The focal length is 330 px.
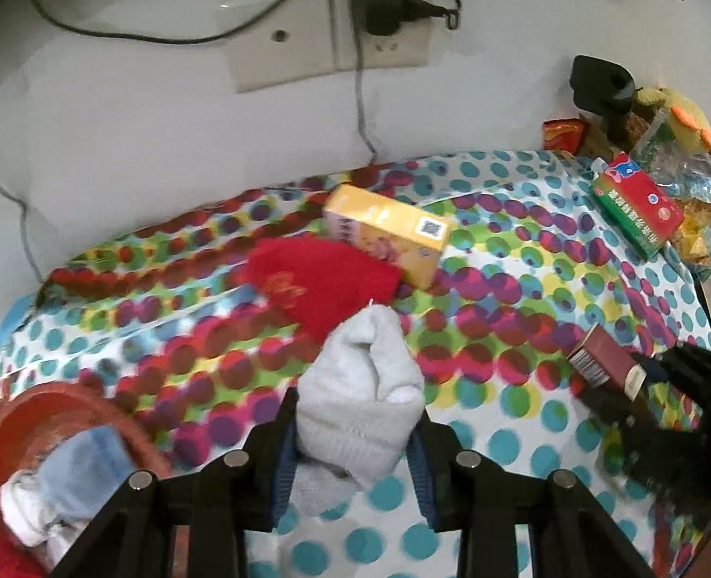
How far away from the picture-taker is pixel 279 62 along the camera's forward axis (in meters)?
0.211

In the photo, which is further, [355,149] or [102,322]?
[355,149]

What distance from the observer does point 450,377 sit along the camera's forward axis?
8.20 inches

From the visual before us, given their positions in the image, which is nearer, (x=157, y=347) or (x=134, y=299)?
(x=157, y=347)

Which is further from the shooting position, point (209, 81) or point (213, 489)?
point (209, 81)

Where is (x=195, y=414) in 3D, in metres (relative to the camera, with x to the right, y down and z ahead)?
(-0.113, 0.087, 0.198)

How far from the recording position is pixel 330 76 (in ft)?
0.783

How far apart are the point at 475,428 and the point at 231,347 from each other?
0.590 feet

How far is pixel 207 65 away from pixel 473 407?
322mm

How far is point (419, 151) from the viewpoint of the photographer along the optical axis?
335 millimetres

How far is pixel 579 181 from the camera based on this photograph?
0.330 m

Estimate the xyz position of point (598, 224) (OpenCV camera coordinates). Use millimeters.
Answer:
(273, -77, 288)

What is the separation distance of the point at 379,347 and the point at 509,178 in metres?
0.314

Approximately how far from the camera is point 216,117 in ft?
0.776

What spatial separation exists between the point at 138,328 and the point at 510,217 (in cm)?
35.6

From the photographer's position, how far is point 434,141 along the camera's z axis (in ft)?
1.075

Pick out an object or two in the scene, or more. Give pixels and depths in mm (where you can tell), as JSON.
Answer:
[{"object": "bunched white sock", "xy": [363, 394], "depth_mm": 97}, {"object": "red basket", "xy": [37, 409]}]

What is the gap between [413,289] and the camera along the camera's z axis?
0.248 meters
